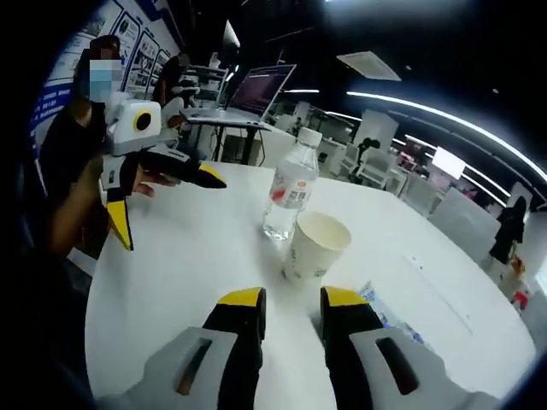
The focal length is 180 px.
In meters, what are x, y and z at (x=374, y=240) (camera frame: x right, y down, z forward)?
(0.201, 0.078, 0.401)

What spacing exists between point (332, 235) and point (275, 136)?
1780 mm

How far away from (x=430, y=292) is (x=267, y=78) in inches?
31.89

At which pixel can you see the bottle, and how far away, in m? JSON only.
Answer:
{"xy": [289, 192], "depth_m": 0.247}

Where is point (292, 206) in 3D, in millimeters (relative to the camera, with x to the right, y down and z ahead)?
(3, -2, 257)

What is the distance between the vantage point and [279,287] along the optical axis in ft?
0.699

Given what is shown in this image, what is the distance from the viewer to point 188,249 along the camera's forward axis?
0.212 meters

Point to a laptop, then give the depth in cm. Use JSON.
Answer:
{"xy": [256, 94], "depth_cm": 57.0}

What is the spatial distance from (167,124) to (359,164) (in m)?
2.808

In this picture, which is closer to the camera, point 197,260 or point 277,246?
point 197,260

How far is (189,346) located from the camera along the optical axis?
4.7cm

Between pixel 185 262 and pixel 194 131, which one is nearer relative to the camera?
pixel 185 262

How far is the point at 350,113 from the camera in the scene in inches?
177.46

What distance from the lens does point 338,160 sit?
385.1cm

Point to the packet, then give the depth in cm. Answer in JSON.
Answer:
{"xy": [389, 312], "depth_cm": 20.1}

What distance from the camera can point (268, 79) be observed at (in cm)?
54.0

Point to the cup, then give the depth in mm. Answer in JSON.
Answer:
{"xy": [314, 248], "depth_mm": 182}

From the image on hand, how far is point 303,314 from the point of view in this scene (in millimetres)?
186

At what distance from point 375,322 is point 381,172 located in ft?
9.333

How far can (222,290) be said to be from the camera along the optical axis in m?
0.181

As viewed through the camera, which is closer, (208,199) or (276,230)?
(276,230)
